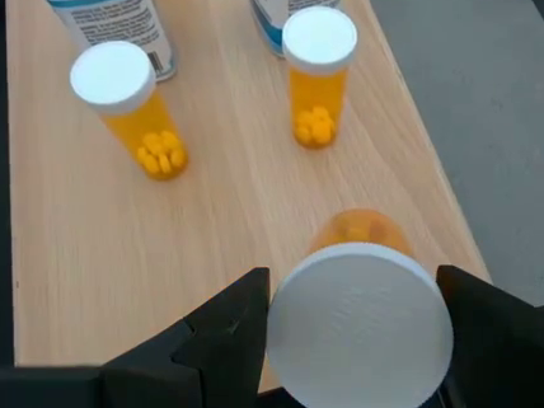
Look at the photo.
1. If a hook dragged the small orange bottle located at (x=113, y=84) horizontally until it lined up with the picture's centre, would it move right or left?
right
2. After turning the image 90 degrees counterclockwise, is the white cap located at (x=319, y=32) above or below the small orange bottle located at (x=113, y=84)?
above
